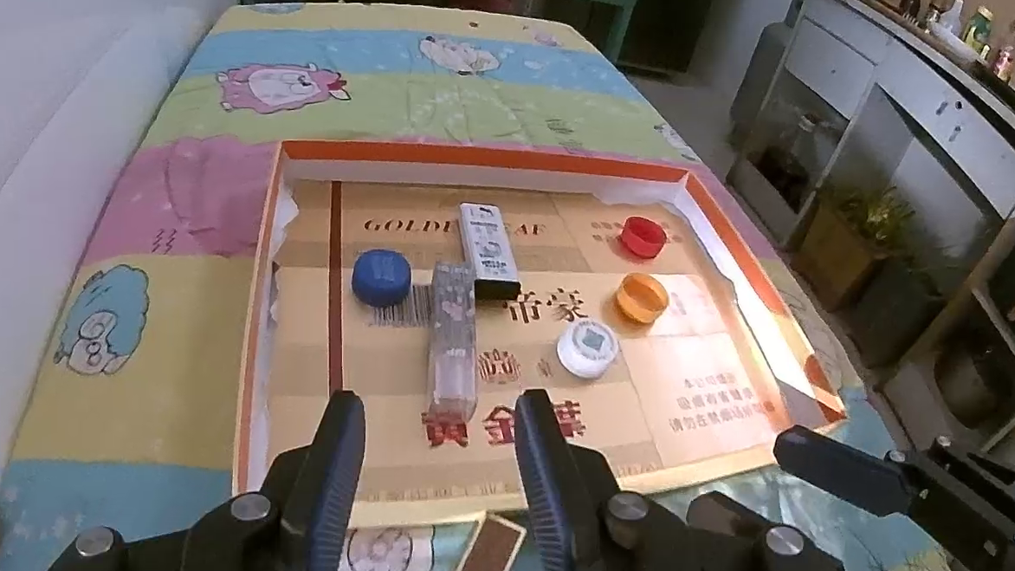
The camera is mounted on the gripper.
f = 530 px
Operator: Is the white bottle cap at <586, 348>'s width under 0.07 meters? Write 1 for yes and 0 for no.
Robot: 1
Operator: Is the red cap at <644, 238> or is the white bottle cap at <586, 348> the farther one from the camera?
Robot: the red cap
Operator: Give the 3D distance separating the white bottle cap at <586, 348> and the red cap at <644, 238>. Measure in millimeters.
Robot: 113 millimeters
